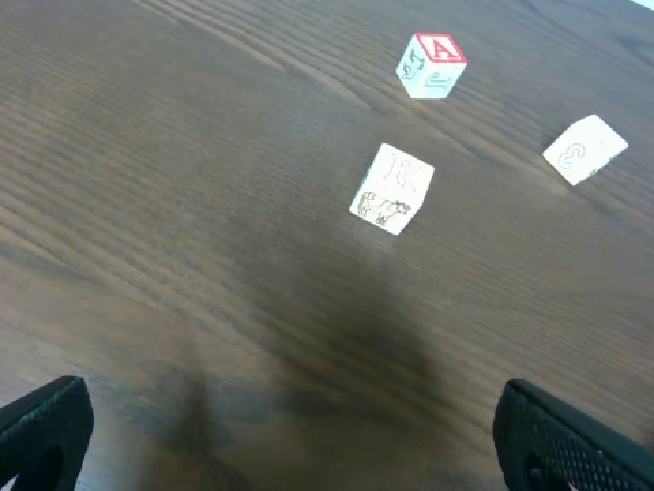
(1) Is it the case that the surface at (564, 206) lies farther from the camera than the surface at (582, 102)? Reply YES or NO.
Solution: NO
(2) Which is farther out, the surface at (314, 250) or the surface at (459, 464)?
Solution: surface at (314, 250)
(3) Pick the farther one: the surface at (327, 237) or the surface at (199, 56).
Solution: surface at (199, 56)
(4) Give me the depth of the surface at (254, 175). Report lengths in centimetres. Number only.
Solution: 23.8
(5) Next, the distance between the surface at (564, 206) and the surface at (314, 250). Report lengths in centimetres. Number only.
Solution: 17.8
